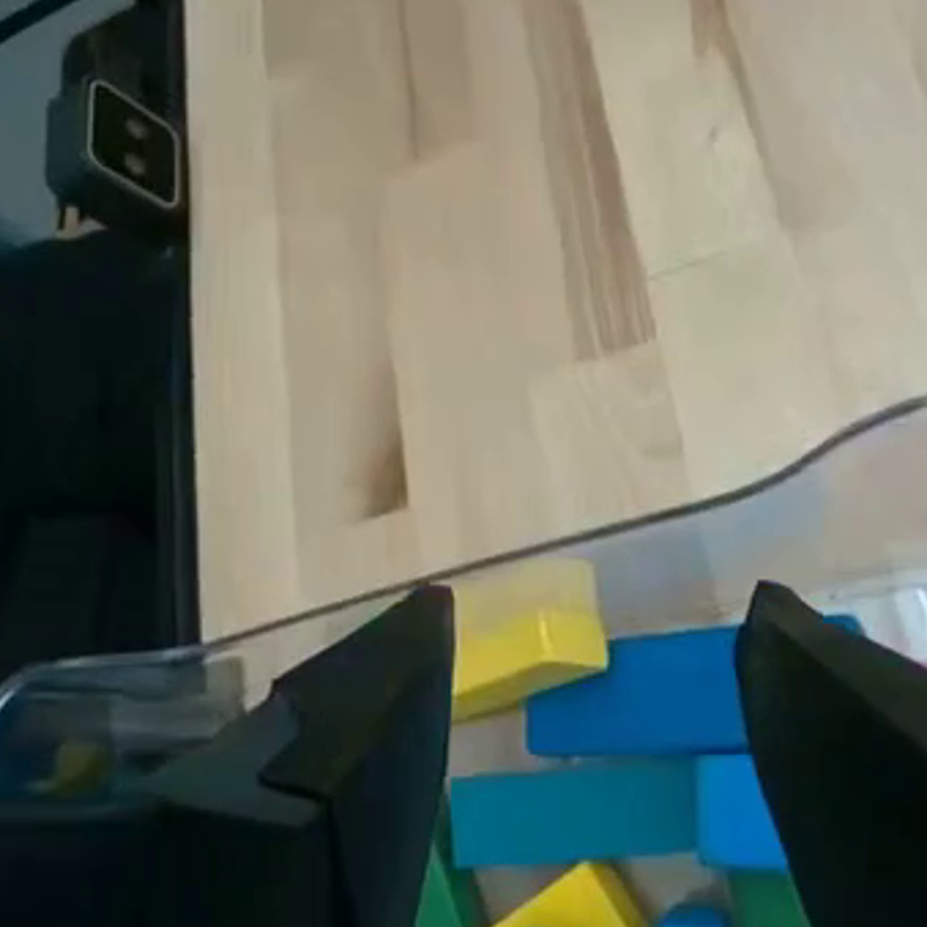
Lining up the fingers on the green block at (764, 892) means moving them 4.7cm to the right and 11.3cm down.
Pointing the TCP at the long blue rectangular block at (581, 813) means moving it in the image down.
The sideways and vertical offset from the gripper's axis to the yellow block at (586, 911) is 0.6cm to the right and 13.0cm down.
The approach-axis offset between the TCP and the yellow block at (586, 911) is 7.4cm.
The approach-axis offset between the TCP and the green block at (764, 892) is 6.5cm.
